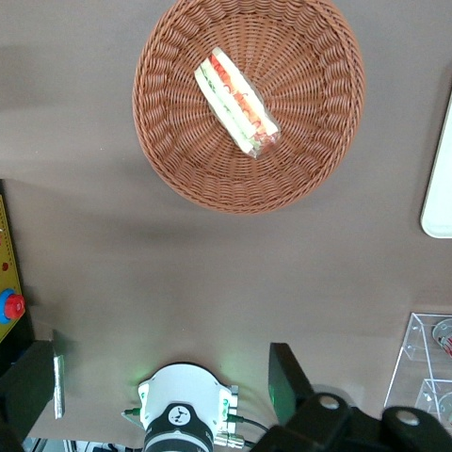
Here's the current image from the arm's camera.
- Measure how far the sandwich at [236, 102] is from the gripper's fingertips. Measure in meters. Digits only.
= 0.336
- Estimate the straight-line distance from the gripper tips to the round reddish-brown wicker basket at [170, 160]. Measure in meters. Digits only.
= 0.388
